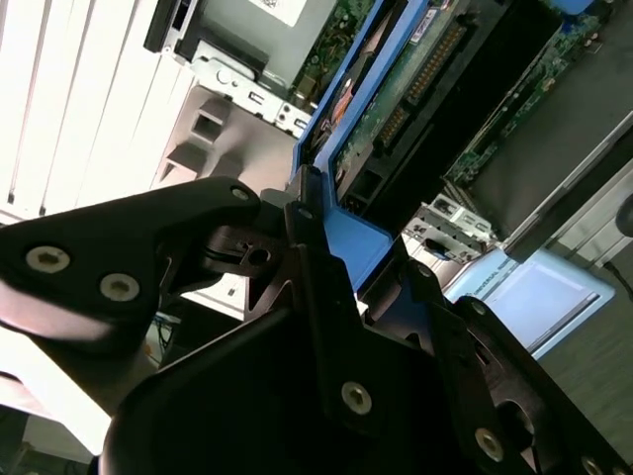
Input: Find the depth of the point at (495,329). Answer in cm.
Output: around 11.4 centimetres
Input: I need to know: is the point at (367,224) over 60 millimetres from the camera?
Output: yes
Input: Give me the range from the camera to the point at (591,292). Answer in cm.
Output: around 56.1 centimetres
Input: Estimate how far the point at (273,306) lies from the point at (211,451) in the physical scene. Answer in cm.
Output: around 4.5 centimetres
